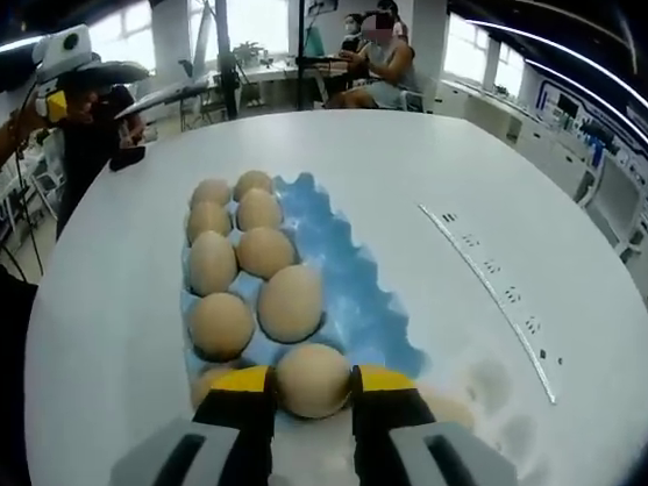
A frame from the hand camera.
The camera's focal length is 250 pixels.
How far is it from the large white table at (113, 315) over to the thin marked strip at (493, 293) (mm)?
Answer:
around 381 mm
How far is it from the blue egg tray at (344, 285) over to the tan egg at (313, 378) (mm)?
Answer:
around 91 mm
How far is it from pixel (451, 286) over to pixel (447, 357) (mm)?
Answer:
around 74 mm
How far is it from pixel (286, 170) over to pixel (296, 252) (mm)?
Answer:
around 206 mm
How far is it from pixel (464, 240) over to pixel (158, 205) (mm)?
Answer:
around 403 mm
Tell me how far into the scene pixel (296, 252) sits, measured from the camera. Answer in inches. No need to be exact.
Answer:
around 7 in
